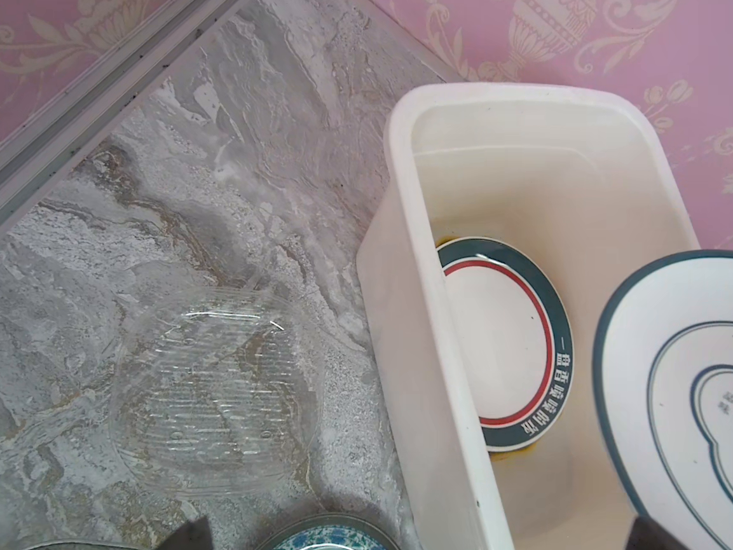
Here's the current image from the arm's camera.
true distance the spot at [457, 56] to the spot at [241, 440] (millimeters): 465
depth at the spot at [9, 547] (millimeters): 295
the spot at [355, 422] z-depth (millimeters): 373
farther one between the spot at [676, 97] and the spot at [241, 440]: spot at [676, 97]
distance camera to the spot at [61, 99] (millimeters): 435
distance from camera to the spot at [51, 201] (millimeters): 363
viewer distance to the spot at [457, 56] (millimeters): 529
